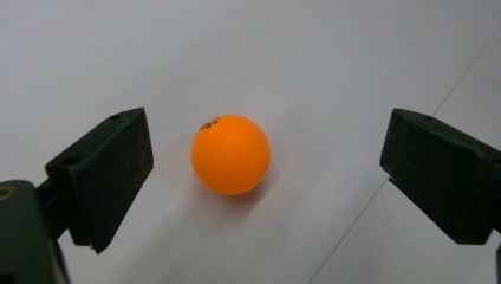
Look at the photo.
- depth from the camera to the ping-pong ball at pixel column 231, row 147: 11cm.
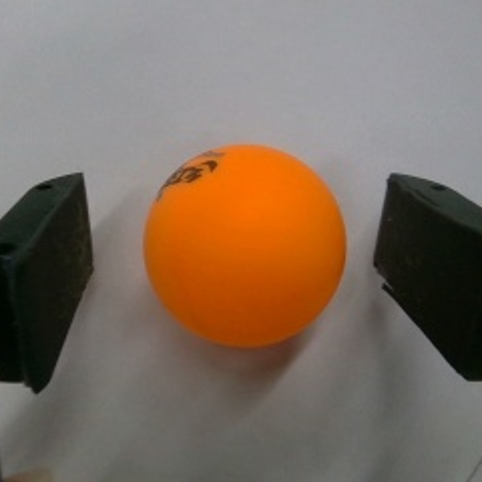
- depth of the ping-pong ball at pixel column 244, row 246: 7cm.
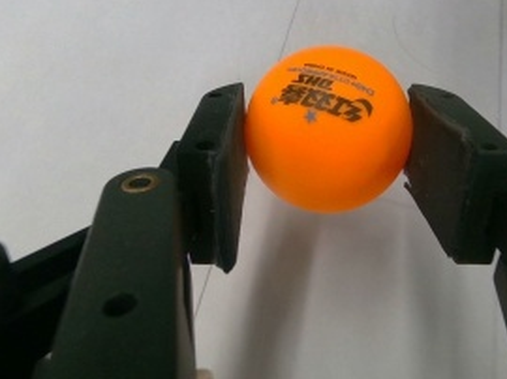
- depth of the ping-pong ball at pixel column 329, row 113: 8cm.
